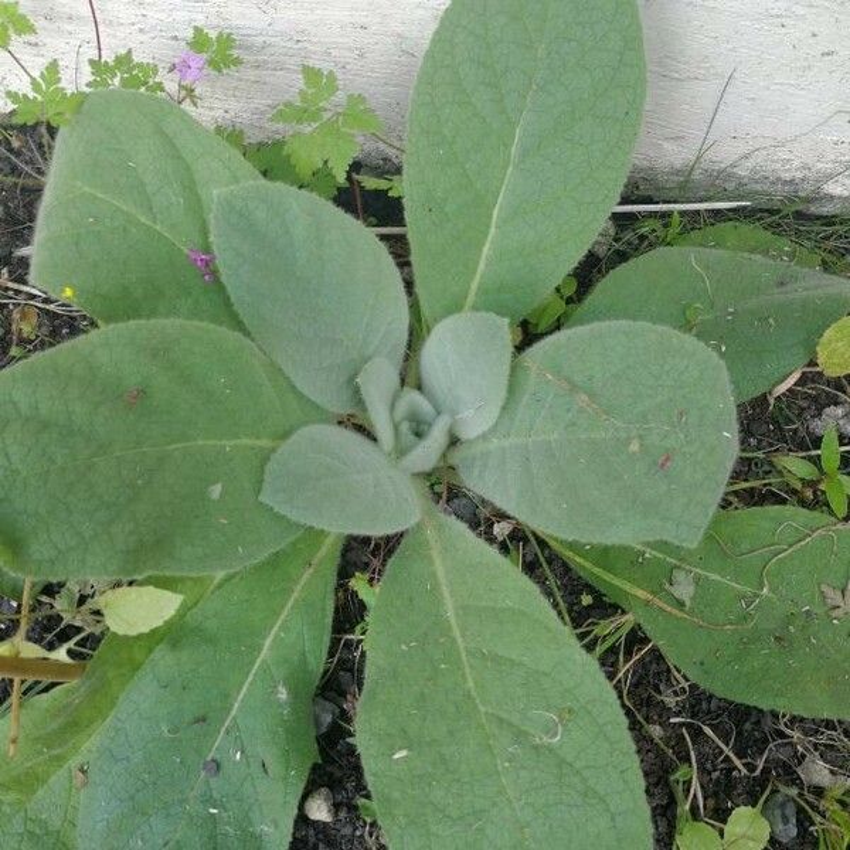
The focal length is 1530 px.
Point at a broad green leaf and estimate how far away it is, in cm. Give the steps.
Pixel: (220, 716)
Opposite edges: (138, 846), (330, 537)
Apparent size = √((330 - 138)² + (846 - 537)²) = 364 px
True size ≈ 16.0 cm
Depth = focal length · true size / apparent size = 1530 · 16.0 / 364 = 67.3 cm
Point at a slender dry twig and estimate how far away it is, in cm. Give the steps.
Pixel: (17, 679)
Opposite edges: (12, 757), (27, 578)
Apparent size = √((27 - 12)² + (757 - 578)²) = 180 px
True size ≈ 8.1 cm
Depth = focal length · true size / apparent size = 1530 · 8.1 / 180 = 68.8 cm
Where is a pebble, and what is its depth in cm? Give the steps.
Pixel: (781, 818)
Opposite edges: (775, 794), (788, 843)
Apparent size = √((788 - 775)² + (843 - 794)²) = 51 px
True size ≈ 2.6 cm
Depth = focal length · true size / apparent size = 1530 · 2.6 / 51 = 78.0 cm
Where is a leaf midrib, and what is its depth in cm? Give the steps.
Pixel: (468, 672)
Opposite edges: (422, 519), (527, 847)
Apparent size = √((527 - 422)² + (847 - 519)²) = 344 px
True size ≈ 15.5 cm
Depth = focal length · true size / apparent size = 1530 · 15.5 / 344 = 68.9 cm
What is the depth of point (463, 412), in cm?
68.7
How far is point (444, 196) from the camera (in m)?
0.692
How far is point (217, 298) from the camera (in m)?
0.695
